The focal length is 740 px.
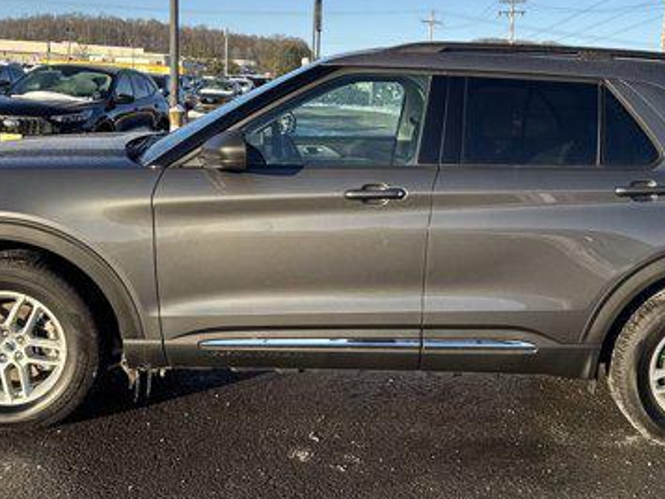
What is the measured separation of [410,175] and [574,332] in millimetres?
1047

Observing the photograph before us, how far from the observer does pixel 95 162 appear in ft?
11.4

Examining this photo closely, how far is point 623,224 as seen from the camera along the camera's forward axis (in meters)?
3.23

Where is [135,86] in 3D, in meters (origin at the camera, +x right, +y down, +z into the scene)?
(-3.37, -2.81, 12.95)

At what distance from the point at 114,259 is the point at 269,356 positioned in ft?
2.62

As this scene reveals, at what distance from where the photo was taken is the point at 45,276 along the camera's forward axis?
3401 millimetres

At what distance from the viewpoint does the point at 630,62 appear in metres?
3.43

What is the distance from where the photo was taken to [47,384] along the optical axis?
11.7 ft

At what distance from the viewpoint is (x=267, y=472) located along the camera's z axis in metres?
3.28

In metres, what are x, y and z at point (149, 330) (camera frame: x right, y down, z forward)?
(-0.80, 0.36, 3.41)

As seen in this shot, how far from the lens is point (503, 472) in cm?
327

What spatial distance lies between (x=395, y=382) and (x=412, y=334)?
0.95 m

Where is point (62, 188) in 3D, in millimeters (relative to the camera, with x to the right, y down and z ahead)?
(-1176, -271, 3364)

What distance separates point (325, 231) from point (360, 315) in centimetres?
41

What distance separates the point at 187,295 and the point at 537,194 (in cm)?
162

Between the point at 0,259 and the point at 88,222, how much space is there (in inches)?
18.1

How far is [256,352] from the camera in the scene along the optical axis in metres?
3.39

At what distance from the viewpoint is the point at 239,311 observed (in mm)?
3355
